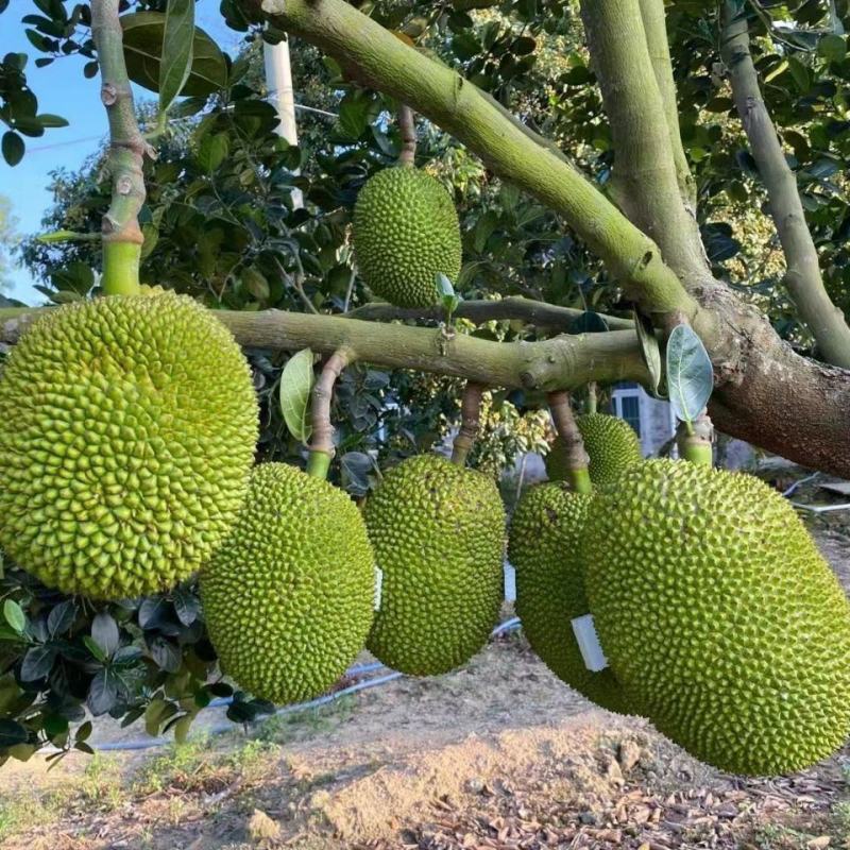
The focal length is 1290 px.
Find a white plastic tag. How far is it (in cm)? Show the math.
Location: (589, 643)
Endpoints: (580, 617), (598, 672)
Apparent size = √((598 − 580)² + (672 − 617)²) = 58 px
Actual size ≈ 8.4 cm
Depth = focal length × actual size ÷ apparent size = 1290 × 8.4 ÷ 58 = 186.8 cm
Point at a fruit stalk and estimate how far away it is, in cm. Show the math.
Location: (324, 413)
Endpoints: (315, 477), (336, 351)
Apparent size = √((336 − 315)² + (477 − 351)²) = 128 px
Actual size ≈ 19.4 cm
Depth = focal length × actual size ÷ apparent size = 1290 × 19.4 ÷ 128 = 195.5 cm
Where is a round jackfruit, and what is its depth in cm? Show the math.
Location: (289, 587)
Endpoints: (276, 701), (302, 472)
Apparent size = √((302 − 276)² + (701 − 472)²) = 230 px
Actual size ≈ 32.8 cm
Depth = focal length × actual size ÷ apparent size = 1290 × 32.8 ÷ 230 = 184.0 cm
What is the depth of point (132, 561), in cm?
161.3
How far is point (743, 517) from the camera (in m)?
1.773
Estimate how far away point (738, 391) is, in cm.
205.4
